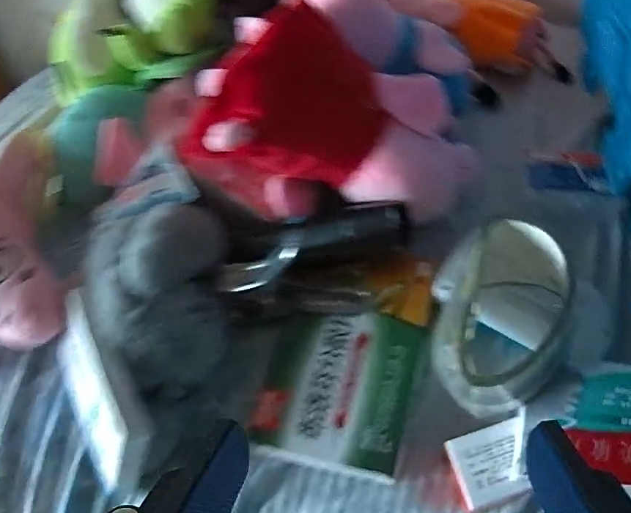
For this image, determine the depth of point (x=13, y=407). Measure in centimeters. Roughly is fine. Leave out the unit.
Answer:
30
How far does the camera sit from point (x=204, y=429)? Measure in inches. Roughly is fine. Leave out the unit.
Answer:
10
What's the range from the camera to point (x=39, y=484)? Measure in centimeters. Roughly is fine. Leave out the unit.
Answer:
26
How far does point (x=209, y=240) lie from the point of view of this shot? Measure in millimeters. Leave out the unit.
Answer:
294
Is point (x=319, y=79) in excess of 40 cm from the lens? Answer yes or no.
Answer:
no
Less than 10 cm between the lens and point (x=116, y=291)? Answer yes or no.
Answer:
no
